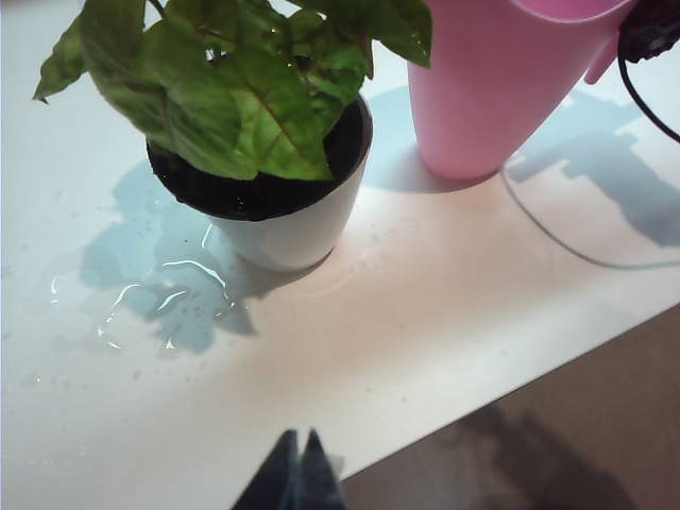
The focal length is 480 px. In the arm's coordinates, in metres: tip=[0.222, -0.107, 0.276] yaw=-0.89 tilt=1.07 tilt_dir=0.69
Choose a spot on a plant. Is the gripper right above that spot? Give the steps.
Plant: pixel (288, 213)
Going straight down, the gripper lands: below the picture
Error right in the picture ~ -0.029 m
Error up in the picture ~ 0.151 m
Picture right, in the arm's axes = (cos(yaw), sin(yaw)) = (cos(-0.89), sin(-0.89)) = (0.629, -0.777)
Picture up, in the arm's axes = (-sin(yaw), cos(yaw)) = (0.777, 0.629)
Move = error right * picture right + error up * picture up = -0.029 * (0.629, -0.777) + 0.151 * (0.777, 0.629) = (0.099, 0.118) m
Goal = tip + move = (0.222, -0.107) + (0.099, 0.118) = (0.321, 0.011) m
Length of the move = sqrt(0.099**2 + 0.118**2) = 0.154 m
Lined up (within 0.02 m)? 0.154 >= 0.02, so no
